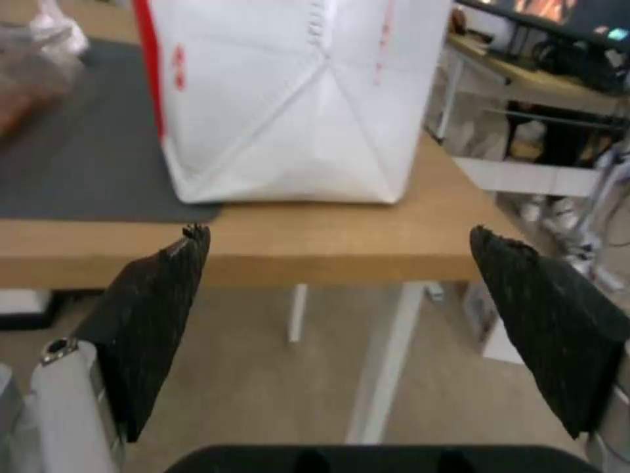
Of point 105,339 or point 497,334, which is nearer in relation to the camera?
point 105,339

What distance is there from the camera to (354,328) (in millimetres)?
1377

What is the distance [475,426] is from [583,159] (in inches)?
49.29

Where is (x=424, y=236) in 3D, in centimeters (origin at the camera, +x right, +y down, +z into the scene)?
(10.9, 0.1, 31.8)

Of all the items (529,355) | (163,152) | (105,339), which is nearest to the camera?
(105,339)

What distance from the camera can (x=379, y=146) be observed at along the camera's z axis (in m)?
0.294

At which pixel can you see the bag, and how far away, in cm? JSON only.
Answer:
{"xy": [289, 98], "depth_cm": 25.2}

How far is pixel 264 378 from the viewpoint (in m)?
1.162

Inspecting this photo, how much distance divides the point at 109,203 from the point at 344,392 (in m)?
1.069

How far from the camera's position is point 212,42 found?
229mm

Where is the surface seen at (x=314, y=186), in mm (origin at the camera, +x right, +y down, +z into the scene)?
(0, -34, 296)

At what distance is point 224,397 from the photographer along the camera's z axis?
1093mm

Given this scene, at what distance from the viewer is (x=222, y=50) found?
23.2cm

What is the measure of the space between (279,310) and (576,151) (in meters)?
1.620

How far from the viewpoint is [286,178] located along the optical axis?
0.934 feet

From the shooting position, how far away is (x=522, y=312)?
9.8 cm

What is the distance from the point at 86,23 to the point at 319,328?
1059 mm

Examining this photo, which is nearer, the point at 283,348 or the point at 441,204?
the point at 441,204
